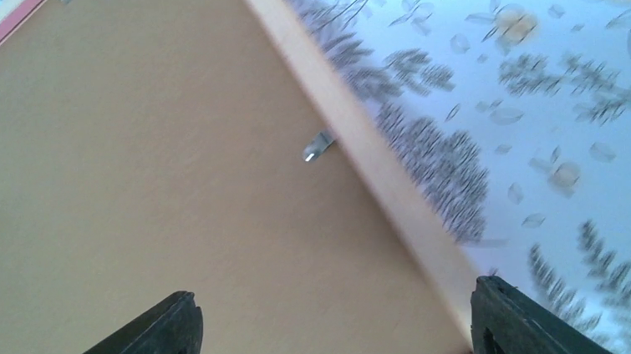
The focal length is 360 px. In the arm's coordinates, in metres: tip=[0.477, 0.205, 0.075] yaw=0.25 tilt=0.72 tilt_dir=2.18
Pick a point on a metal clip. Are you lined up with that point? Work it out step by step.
Metal clip: pixel (323, 141)
Where the gripper would land if it went straight down: (363, 293)
Error right in the image ≈ -0.017 m
Error up in the image ≈ 0.068 m
Image right, in the arm's axes = (cos(yaw), sin(yaw)) = (cos(0.25), sin(0.25)) = (0.969, 0.247)
Image up, in the arm's axes = (-sin(yaw), cos(yaw)) = (-0.247, 0.969)
Move = error right × image right + error up × image up = -0.017 × (0.969, 0.247) + 0.068 × (-0.247, 0.969) = (-0.033, 0.062) m
Target = tip + move = (0.477, 0.205) + (-0.033, 0.062) = (0.444, 0.267) m
Length of the move = √((-0.033)² + 0.062²) = 0.070 m
Lined up (within 0.02 m)? 0.070 ≥ 0.02, so no
